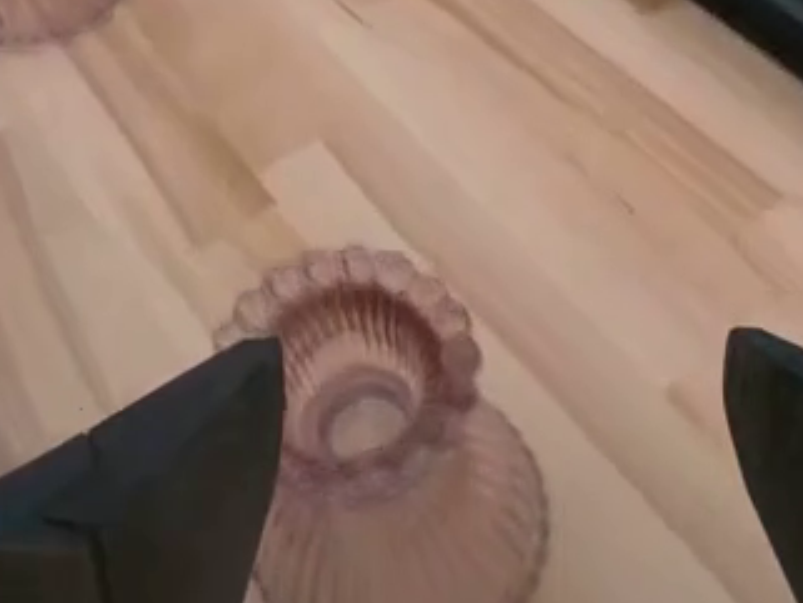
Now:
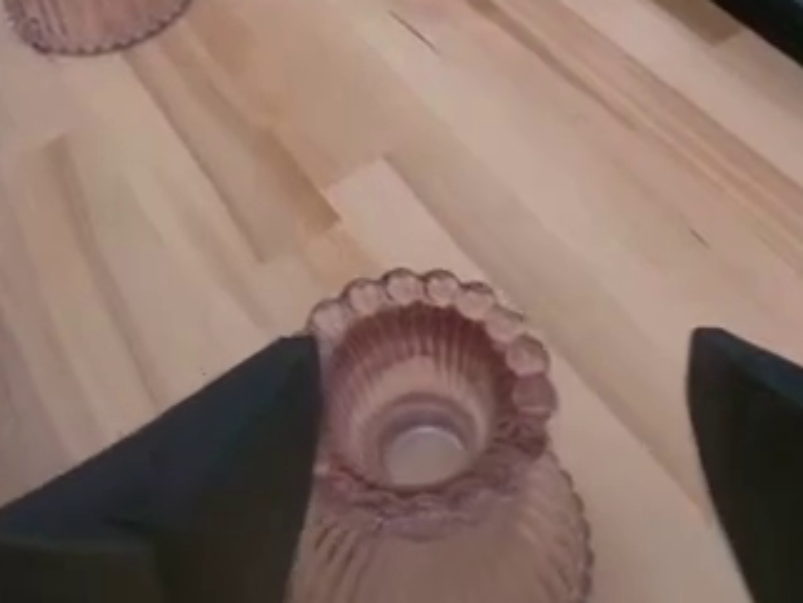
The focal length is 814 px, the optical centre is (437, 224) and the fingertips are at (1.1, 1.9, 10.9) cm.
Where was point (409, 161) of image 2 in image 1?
[344, 142]
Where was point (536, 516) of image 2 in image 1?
[482, 468]
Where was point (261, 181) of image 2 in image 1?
[197, 167]
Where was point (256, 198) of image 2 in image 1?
[192, 184]
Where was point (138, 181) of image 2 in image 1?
[76, 171]
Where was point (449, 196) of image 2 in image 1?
[382, 175]
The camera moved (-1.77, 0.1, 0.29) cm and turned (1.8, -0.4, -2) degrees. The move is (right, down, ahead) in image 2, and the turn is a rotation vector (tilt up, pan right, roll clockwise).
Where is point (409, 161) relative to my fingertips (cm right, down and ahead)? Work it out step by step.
Match in image 1: (344, 142)
Lens distortion: small
Corrected for the turn = (344, 142) rotated by (-1.8, 0.4, 2) degrees = (352, 165)
Disparity in x = 352 - 409 = -57 px
Pixels from centre = 352 - 437 = -85 px
Depth = (focal length * move right - pixels from centre * move ahead) / disparity = (814 * (-1.77) - (-85) * 0.29) / (-57) = (-1440.78 - (-24.65)) / (-57) = -1416.13 / (-57) = 24.8 cm
Right of the camera = (x - centre x) * depth / focal length = (409 - 437) * 24.8 / 814 = -0.9 cm
Down from the camera = (y - centre y) * depth / focal length = (161 - 224) * 24.8 / 814 = -1.9 cm
Offset = (right, down, depth) - fingertips = (-0.9, -1.9, 24.8) - (1.1, 1.9, 10.9) = (-2.0, -3.8, 13.9) cm
Would the fingertips close on that exact spot? no
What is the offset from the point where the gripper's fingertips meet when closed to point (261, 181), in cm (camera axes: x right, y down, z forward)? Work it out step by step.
Match in image 1: (197, 167)
Lens distortion: small
Corrected for the turn = (197, 167) rotated by (-1.8, 0.4, 2) degrees = (205, 185)
Disparity in x = 205 - 261 = -56 px
Pixels from centre = 205 - 437 = -232 px
Depth = (focal length * move right - pixels from centre * move ahead) / disparity = (814 * (-1.77) - (-232) * 0.29) / (-56) = (-1440.78 - (-67.28)) / (-56) = -1373.5 / (-56) = 24.5 cm
Right of the camera = (x - centre x) * depth / focal length = (261 - 437) * 24.5 / 814 = -5.3 cm
Down from the camera = (y - centre y) * depth / focal length = (181 - 224) * 24.5 / 814 = -1.3 cm
Offset = (right, down, depth) - fingertips = (-5.3, -1.3, 24.5) - (1.1, 1.9, 10.9) = (-6.4, -3.2, 13.6) cm
Would the fingertips close on that exact spot? no
